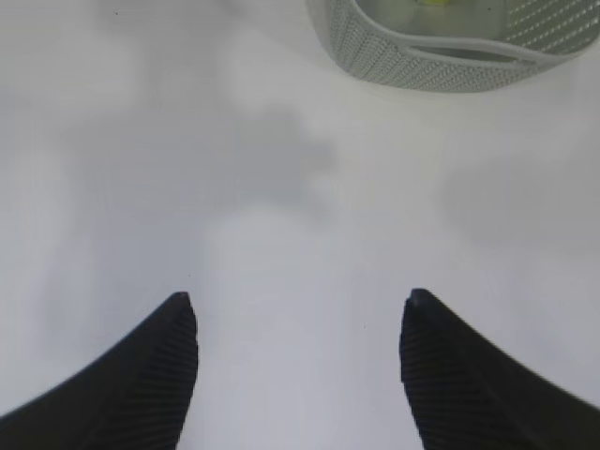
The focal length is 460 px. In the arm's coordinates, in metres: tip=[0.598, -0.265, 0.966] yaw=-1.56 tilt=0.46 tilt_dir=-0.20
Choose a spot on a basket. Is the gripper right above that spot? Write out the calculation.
Basket: at (431, 66)
Going straight down, the gripper lands at: (263, 253)
Offset right in the image ≈ 0.089 m
Offset up in the image ≈ 0.106 m
Image right, in the arm's axes = (cos(yaw), sin(yaw)) = (cos(-1.56), sin(-1.56)) = (0.011, -1.000)
Image up, in the arm's axes = (-sin(yaw), cos(yaw)) = (1.000, 0.011)
Move = offset right · image right + offset up · image up = 0.089 · (0.011, -1.000) + 0.106 · (1.000, 0.011) = (0.107, -0.088) m
Target = tip + move = (0.598, -0.265) + (0.107, -0.088) = (0.705, -0.353) m
Length of the move = √(0.107² + (-0.088)²) = 0.139 m
Lined up (within 0.02 m)? 0.139 ≥ 0.02, so no
